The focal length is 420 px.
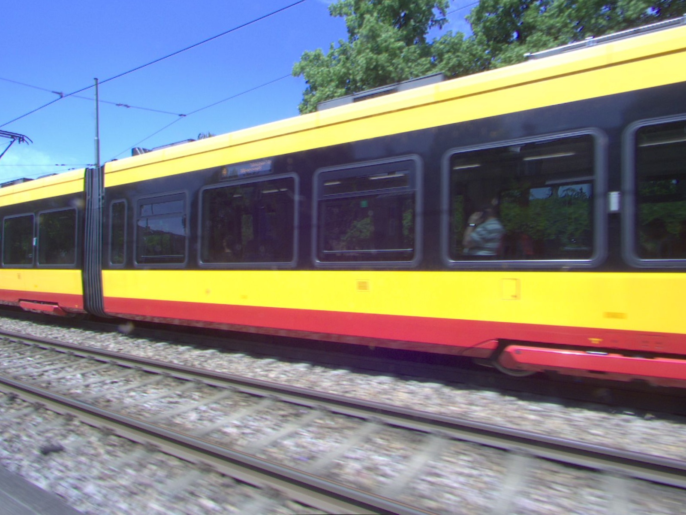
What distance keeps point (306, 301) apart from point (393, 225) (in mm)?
2169

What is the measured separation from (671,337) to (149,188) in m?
7.75

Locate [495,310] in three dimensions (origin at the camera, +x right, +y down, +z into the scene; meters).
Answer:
(1.62, 0.54, 4.46)

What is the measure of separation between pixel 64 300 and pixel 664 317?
1063 cm

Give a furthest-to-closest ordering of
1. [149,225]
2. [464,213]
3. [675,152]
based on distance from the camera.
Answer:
[149,225] → [464,213] → [675,152]

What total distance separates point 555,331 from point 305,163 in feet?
11.9

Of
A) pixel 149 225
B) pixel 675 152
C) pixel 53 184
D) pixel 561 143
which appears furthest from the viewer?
pixel 53 184

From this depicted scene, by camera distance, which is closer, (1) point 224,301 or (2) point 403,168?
(2) point 403,168

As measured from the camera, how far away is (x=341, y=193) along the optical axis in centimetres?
543

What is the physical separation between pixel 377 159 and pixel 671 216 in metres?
2.92

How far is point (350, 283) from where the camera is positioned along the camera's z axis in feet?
17.7

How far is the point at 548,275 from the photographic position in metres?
4.20

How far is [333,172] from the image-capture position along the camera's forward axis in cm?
560

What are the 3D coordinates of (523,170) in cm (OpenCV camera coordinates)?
(270, -124, 635)

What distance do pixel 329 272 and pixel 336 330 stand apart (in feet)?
2.44

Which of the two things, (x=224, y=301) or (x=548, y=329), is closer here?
(x=548, y=329)

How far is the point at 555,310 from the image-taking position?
4.19 m

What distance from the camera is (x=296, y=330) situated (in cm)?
584

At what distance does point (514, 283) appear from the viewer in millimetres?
4365

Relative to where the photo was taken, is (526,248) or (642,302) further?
(526,248)

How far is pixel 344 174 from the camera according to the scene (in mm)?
5469

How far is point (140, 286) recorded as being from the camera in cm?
772

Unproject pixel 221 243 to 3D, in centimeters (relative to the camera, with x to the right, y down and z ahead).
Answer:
(-194, -21, 670)
